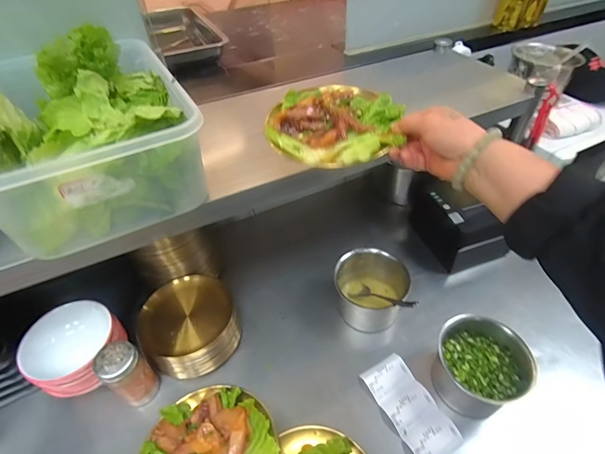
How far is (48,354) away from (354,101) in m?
0.595

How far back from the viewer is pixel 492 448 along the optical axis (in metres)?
0.497

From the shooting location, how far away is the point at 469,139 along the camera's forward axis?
0.336 meters

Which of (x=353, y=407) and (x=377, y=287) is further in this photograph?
(x=377, y=287)

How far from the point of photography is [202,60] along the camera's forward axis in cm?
80.7

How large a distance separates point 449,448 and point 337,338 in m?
0.243

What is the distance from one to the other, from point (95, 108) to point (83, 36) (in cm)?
10.6

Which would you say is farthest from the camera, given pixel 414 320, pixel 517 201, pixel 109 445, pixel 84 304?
pixel 414 320

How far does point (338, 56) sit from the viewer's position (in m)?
0.854

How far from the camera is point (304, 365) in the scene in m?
0.652

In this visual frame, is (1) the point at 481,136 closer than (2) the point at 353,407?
Yes

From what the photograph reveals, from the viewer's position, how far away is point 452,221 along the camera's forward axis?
0.709m

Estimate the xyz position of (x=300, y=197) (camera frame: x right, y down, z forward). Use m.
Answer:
(-0.003, -0.074, 0.903)

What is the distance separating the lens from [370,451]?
0.539m

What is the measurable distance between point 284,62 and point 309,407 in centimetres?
76.3

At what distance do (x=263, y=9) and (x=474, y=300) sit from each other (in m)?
1.072

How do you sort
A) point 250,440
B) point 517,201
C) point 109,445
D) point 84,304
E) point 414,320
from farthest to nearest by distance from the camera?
point 414,320, point 84,304, point 109,445, point 250,440, point 517,201

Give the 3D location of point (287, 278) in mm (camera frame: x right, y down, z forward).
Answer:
(-31, 110, 755)

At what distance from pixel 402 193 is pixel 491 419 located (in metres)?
0.557

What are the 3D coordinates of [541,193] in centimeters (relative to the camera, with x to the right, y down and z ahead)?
(20.8, -2.9, 30.2)

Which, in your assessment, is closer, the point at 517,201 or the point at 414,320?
the point at 517,201

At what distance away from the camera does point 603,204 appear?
281mm

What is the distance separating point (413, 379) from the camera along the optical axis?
58.6 centimetres
